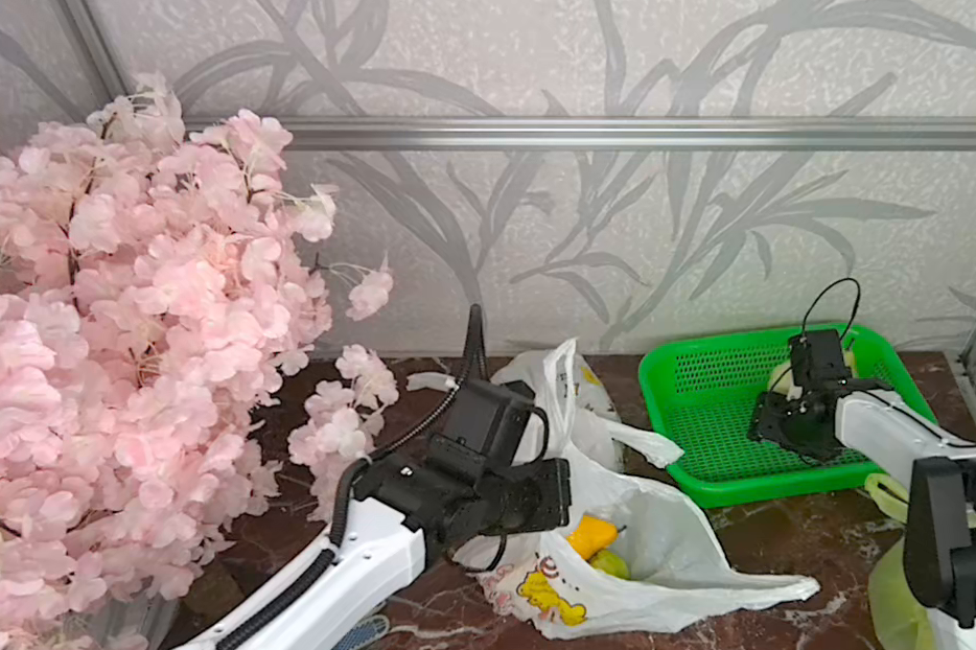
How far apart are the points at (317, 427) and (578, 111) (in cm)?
55.0
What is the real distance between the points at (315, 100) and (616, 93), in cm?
37.2
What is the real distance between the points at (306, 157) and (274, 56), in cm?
12.8
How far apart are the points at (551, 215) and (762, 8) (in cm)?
36.8
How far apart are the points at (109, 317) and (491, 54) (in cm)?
55.2
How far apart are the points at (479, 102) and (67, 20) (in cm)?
44.8
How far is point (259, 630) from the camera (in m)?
0.466
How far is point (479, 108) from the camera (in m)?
0.956
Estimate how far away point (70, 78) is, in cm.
86.5
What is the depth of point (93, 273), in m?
0.560
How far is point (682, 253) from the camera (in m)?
1.139
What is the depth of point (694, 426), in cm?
114.1
